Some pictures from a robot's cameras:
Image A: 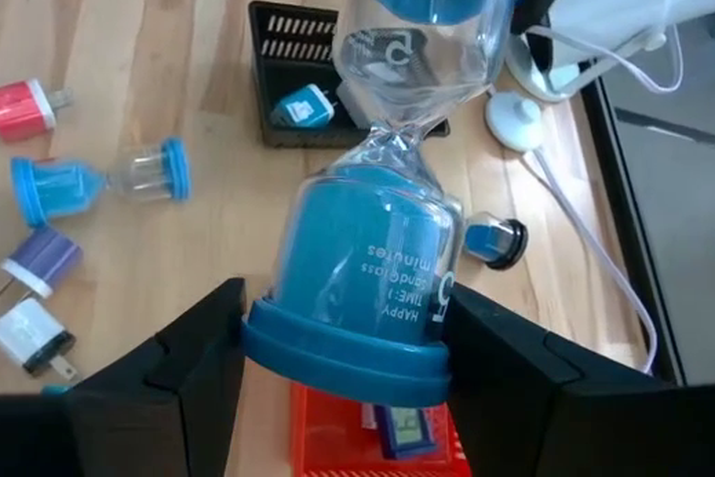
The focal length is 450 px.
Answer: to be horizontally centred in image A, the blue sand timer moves right.
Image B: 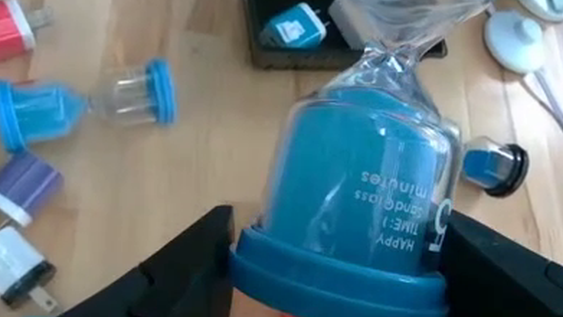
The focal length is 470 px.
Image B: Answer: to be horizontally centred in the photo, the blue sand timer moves right.
